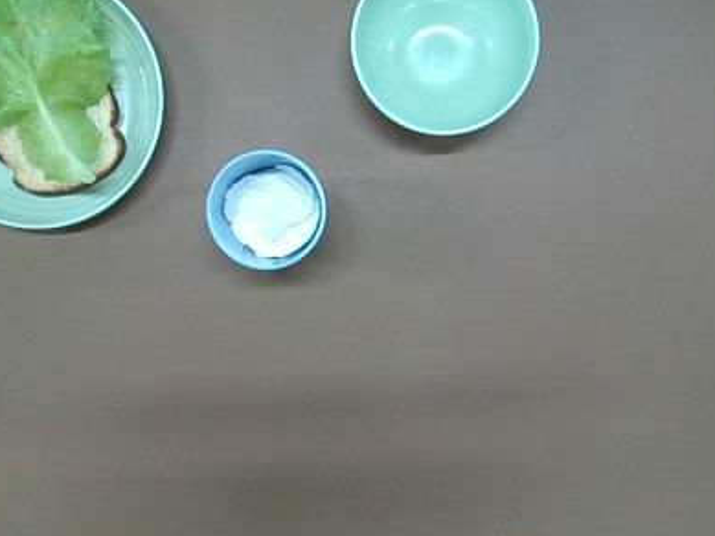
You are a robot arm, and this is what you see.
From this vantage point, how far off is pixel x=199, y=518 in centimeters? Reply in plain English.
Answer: The camera is 58.0 cm from pixel x=199, y=518.
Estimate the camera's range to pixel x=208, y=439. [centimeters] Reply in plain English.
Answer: Close to 57.8 cm.
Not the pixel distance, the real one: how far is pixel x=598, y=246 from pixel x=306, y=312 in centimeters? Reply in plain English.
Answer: The distance is about 24.1 cm.
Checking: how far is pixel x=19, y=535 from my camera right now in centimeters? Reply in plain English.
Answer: I'd estimate 57.7 cm.
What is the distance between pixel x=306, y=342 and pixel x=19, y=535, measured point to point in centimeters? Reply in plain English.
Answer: Estimated: 29.1 cm.
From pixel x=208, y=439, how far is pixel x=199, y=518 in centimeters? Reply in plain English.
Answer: About 6.8 cm, straight-line.
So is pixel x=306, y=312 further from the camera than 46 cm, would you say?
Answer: yes
